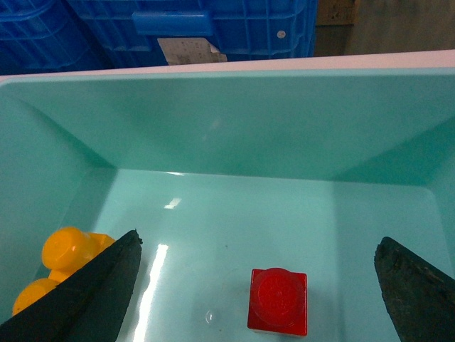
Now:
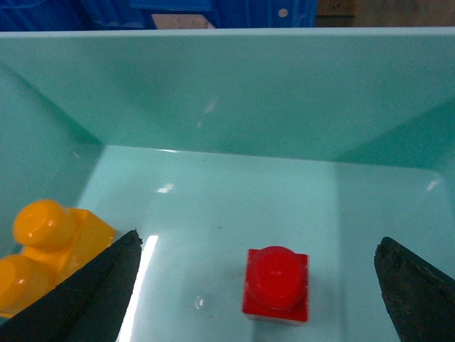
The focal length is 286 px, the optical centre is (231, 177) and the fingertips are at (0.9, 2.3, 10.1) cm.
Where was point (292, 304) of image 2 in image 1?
[292, 321]
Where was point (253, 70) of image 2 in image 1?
[250, 104]
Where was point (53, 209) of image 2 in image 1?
[76, 236]
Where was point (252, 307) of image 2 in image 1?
[256, 323]
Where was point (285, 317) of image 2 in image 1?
[286, 332]
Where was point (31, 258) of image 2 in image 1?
[58, 281]
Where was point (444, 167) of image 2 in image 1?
[436, 184]
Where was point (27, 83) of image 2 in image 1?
[46, 117]
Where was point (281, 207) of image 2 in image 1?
[282, 226]
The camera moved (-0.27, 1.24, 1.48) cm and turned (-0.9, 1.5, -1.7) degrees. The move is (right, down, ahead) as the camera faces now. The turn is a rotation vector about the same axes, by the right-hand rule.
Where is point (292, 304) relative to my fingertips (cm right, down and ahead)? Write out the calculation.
In image 1: (292, 321)
Lens distortion: small
Without the rotation = (292, 321) rotated by (0.9, -1.5, 1.7) degrees = (280, 316)
Shift in x = 280 - 292 = -12 px
Pixels from centre = 280 - 231 = 49 px
Depth = (focal length * move right - pixels from centre * move ahead) / shift = (286 * (-0.27) - 49 * 1.48) / (-12) = (-77.22 - 72.52) / (-12) = -149.74 / (-12) = 12.5 cm
Right of the camera = (x - centre x) * depth / focal length = (292 - 231) * 12.5 / 286 = 2.7 cm
Down from the camera = (y - centre y) * depth / focal length = (304 - 177) * 12.5 / 286 = 5.6 cm
From the fingertips = (right, down, depth) - fingertips = (2.7, 5.6, 12.5) - (0.9, 2.3, 10.1) = (1.8, 3.3, 2.4) cm
Between the fingers? no
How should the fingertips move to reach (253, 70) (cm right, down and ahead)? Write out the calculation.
In image 1: (250, 104)
Lens distortion: small
Without the rotation = (250, 104) rotated by (0.9, -1.5, 1.7) degrees = (245, 100)
Shift in y = 100 - 70 = 30 px
Pixels from centre = 100 - 177 = -77 px
Depth = (focal length * move down - pixels from centre * move ahead) / shift = (286 * 1.24 - (-77) * 1.48) / 30 = (354.64 - (-113.96)) / 30 = 468.6 / 30 = 15.6 cm
Right of the camera = (x - centre x) * depth / focal length = (253 - 231) * 15.6 / 286 = 1.2 cm
Down from the camera = (y - centre y) * depth / focal length = (70 - 177) * 15.6 / 286 = -5.8 cm
From the fingertips = (right, down, depth) - fingertips = (1.2, -5.8, 15.6) - (0.9, 2.3, 10.1) = (0.3, -8.1, 5.5) cm
Between the fingers? no
